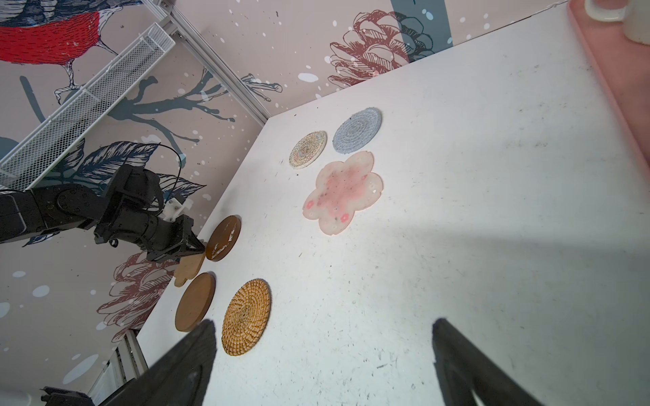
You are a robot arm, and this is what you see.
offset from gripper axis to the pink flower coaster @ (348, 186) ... 4.6 cm to the right / 6.8 cm down
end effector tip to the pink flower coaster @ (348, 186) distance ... 30.3 cm
